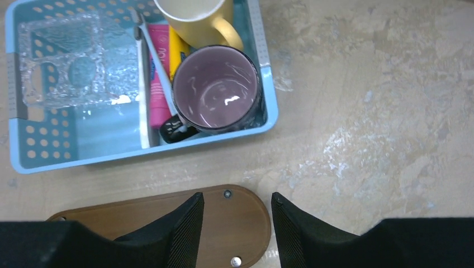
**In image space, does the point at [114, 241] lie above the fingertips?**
no

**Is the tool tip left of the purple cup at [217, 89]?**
no

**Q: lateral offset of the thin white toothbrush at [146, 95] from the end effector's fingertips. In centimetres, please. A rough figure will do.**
13 cm left

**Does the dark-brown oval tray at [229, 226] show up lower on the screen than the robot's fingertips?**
yes

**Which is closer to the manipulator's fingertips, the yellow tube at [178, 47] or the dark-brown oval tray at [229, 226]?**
the dark-brown oval tray

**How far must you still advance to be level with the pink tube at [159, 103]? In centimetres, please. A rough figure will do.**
about 17 cm

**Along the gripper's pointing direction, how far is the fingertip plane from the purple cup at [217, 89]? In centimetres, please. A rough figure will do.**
about 16 cm

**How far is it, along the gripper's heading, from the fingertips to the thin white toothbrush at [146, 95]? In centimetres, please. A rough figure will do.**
about 21 cm

